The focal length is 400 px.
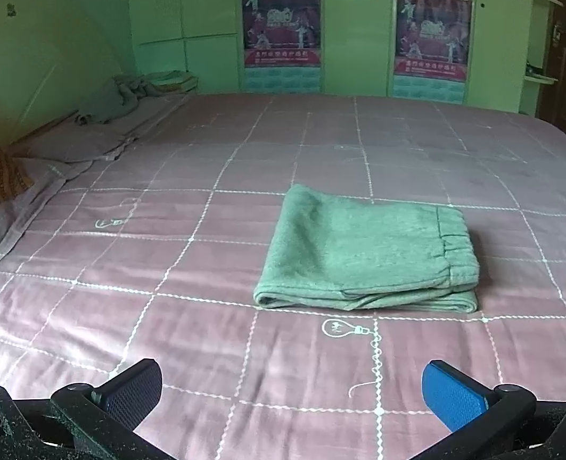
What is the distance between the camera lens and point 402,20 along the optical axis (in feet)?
5.98

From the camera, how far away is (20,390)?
409 millimetres

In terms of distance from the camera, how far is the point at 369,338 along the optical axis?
1.588 feet

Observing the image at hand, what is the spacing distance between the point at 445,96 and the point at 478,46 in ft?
1.15

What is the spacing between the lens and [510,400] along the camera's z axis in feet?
0.28

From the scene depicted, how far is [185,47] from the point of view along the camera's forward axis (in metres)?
1.99

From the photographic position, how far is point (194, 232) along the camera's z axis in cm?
70.7

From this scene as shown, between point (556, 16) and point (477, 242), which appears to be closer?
point (477, 242)

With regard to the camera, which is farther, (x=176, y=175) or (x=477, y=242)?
(x=176, y=175)

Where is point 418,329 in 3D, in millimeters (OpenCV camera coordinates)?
(177, 127, 493)

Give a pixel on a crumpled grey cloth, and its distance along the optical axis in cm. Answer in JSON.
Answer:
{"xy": [123, 99], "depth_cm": 138.4}

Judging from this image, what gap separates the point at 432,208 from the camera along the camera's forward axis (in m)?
0.63

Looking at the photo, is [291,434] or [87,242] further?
[87,242]

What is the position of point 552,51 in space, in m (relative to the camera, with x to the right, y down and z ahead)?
(1.838, -1.290, 2.123)

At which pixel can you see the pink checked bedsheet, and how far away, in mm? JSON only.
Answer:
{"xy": [198, 272], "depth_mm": 608}

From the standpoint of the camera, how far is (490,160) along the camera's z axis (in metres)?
0.98

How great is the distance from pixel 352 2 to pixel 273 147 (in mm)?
1273

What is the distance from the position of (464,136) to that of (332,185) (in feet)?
1.89

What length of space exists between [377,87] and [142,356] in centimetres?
194.8
